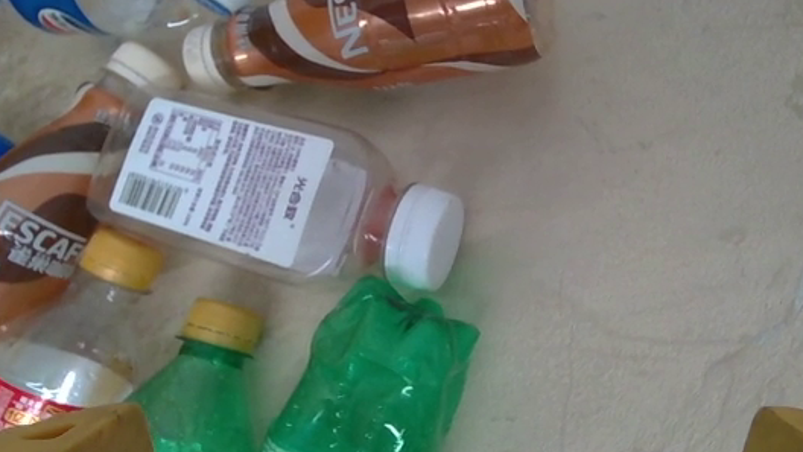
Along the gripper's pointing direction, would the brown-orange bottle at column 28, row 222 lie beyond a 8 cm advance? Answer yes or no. yes
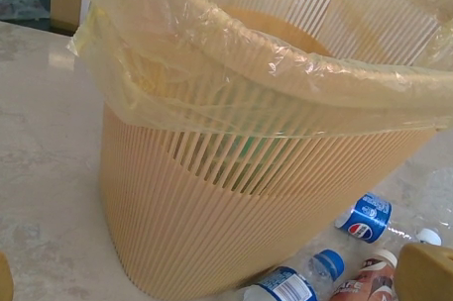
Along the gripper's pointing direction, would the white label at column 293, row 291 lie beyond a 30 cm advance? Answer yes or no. no
